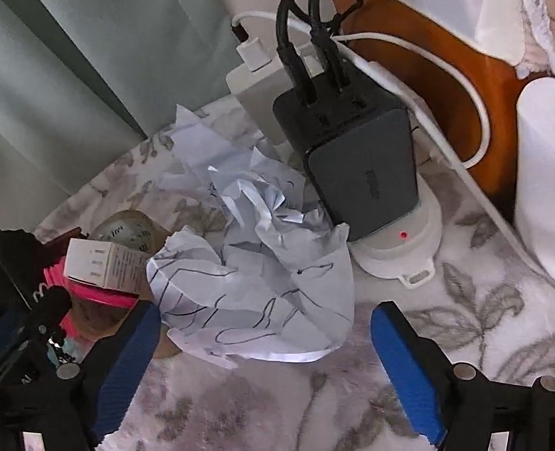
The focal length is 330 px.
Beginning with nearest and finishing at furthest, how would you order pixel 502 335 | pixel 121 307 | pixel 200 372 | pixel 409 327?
pixel 409 327, pixel 502 335, pixel 121 307, pixel 200 372

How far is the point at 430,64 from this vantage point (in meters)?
0.14

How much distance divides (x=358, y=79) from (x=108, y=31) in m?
0.21

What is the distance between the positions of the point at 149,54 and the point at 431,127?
0.23 m

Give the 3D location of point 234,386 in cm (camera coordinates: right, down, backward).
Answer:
(-2.3, 9.0, -16.8)

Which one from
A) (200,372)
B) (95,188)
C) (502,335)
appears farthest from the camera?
(95,188)

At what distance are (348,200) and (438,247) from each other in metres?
0.07

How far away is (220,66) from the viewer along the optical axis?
0.929 ft

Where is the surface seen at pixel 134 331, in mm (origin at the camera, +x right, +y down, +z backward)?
(-43, 33, -90)

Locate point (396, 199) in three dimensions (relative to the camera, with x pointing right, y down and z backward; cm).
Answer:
(5.2, -1.1, -13.6)

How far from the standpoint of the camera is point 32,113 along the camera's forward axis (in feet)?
0.70

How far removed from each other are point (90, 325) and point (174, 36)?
0.768 ft

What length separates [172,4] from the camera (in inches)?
8.41

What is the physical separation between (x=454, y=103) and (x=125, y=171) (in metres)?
0.29

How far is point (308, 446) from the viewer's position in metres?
0.14

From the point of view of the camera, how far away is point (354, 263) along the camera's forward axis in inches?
6.95

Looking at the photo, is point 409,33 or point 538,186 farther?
point 409,33

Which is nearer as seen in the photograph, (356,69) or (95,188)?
(356,69)

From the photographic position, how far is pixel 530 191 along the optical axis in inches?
4.50

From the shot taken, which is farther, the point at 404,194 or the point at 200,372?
the point at 200,372

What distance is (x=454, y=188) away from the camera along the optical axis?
0.17 metres

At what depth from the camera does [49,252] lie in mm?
233

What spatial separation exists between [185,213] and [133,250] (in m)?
0.09
